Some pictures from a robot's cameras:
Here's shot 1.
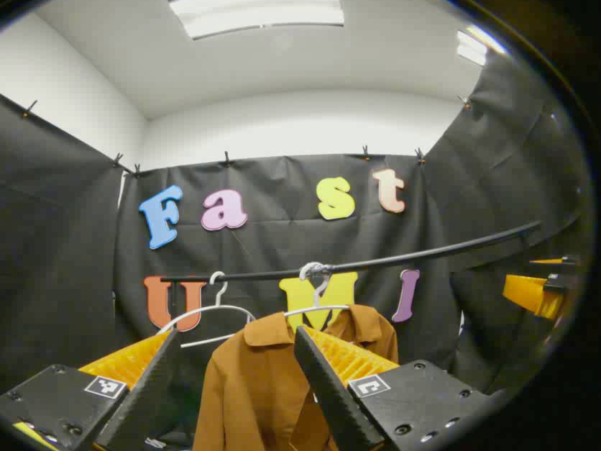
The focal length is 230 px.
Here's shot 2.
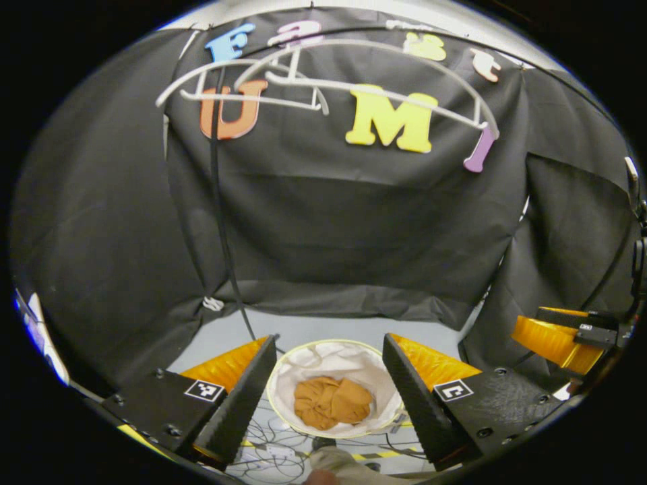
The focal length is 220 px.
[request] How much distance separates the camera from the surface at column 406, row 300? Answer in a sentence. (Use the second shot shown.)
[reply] The distance between the lens and the surface at column 406, row 300 is 119.0 cm.
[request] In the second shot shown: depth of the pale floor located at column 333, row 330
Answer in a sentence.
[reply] The camera is separated from the pale floor located at column 333, row 330 by 116.4 cm.
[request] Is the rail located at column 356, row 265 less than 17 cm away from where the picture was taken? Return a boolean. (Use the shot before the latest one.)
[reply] False
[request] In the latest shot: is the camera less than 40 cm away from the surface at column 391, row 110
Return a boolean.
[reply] False
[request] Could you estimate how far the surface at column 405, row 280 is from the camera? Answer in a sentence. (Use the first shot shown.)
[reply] In camera coordinates, the surface at column 405, row 280 has a depth of 96.5 cm.
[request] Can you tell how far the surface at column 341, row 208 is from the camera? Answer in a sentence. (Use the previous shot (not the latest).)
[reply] From the lens, the surface at column 341, row 208 is about 108.5 cm away.
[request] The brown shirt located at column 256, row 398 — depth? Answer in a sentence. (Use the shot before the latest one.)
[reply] From the look of it, the brown shirt located at column 256, row 398 is 27.3 cm from the camera.
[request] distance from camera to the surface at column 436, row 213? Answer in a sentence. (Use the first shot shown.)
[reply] The surface at column 436, row 213 appears at a camera distance of 106.7 cm.
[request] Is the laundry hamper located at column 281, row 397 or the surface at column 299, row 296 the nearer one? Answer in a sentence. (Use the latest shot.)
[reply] Measured from the camera, the closer of the laundry hamper located at column 281, row 397 and the surface at column 299, row 296 is the laundry hamper located at column 281, row 397.
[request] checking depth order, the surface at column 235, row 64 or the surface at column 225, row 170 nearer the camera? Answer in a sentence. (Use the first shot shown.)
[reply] Comparing how far the surface at column 235, row 64 and the surface at column 225, row 170 are from the camera, the nearer is the surface at column 225, row 170.
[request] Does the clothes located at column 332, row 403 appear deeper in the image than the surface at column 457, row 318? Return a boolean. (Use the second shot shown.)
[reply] False
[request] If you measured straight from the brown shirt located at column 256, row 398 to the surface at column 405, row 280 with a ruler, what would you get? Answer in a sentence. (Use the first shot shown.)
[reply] The real-world distance between the brown shirt located at column 256, row 398 and the surface at column 405, row 280 is approximately 88.5 cm.
